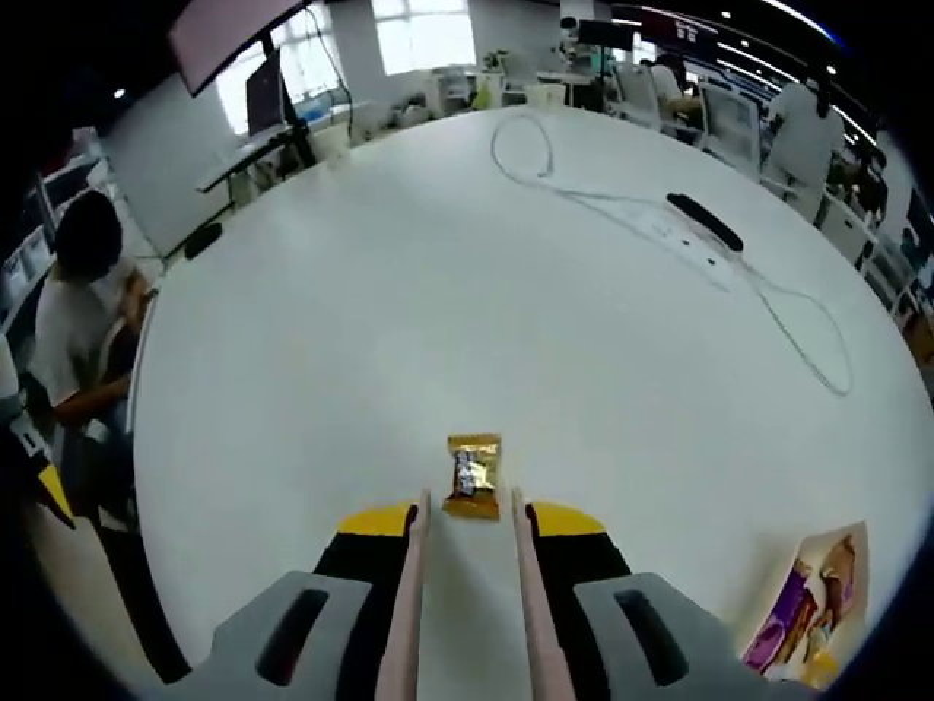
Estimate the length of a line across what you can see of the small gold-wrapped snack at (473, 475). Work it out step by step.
Real span ≈ 2.1 cm
Endpoints: (455, 475), (497, 476)
Span in pixels = √((497 - 455)² + (476 - 475)²) = 42 px
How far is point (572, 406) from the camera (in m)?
0.167
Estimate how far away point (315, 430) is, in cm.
17.4
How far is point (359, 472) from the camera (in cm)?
15.7
